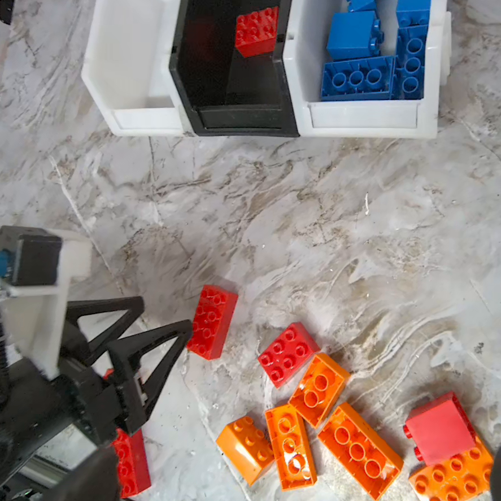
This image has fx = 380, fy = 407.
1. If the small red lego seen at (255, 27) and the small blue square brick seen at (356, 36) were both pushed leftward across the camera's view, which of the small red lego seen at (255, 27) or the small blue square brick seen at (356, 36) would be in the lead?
the small red lego
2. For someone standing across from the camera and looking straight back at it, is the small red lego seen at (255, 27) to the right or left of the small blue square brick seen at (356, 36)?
right
